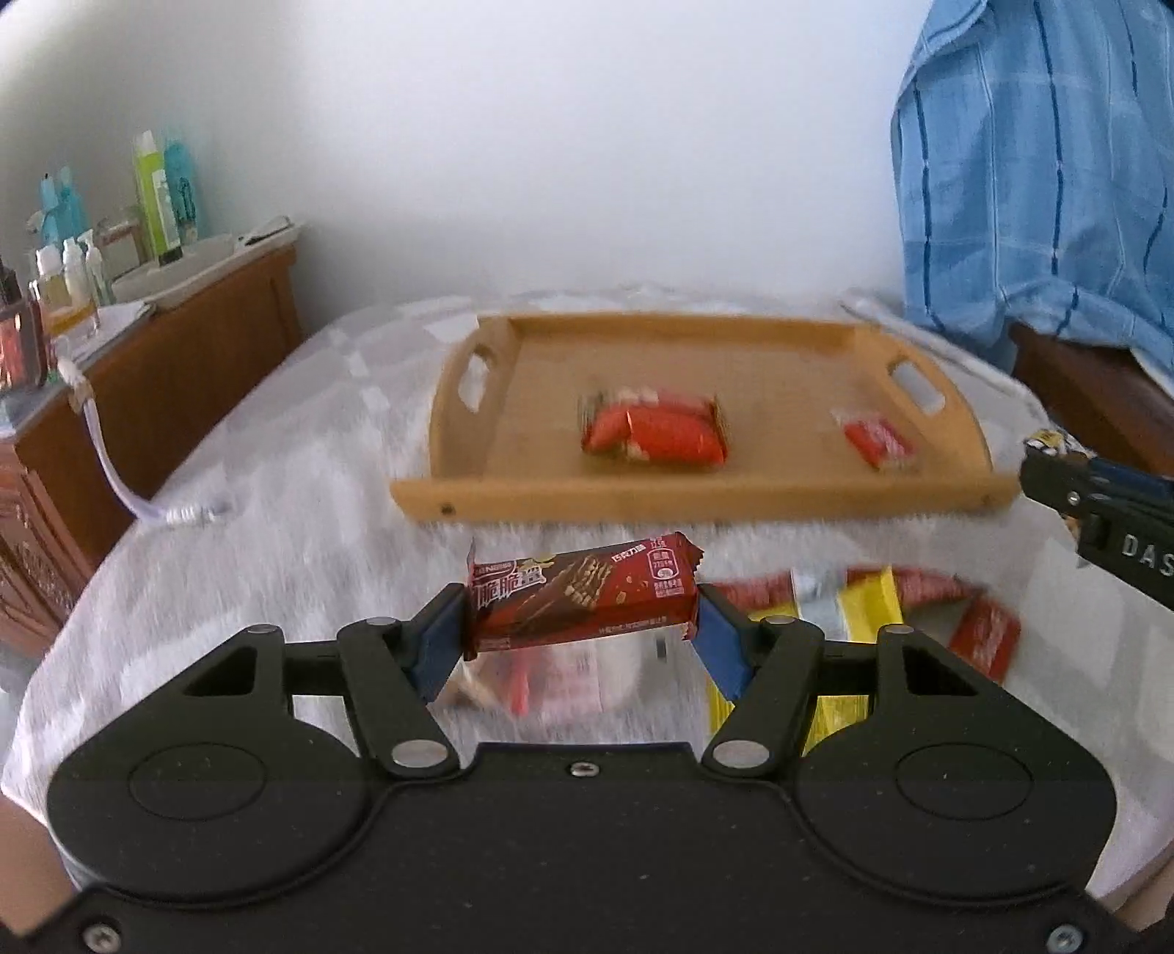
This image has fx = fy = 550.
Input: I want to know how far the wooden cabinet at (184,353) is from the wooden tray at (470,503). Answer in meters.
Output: 0.405 meters.
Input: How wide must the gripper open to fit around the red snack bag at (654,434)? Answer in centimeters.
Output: 4.2 centimeters.
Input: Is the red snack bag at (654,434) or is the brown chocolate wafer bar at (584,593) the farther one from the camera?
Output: The red snack bag.
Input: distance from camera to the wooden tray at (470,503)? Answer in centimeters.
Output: 28.1 centimeters.
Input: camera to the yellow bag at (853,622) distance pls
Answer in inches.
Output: 7.8 inches.
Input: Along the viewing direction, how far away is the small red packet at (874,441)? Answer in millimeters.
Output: 321 millimeters.
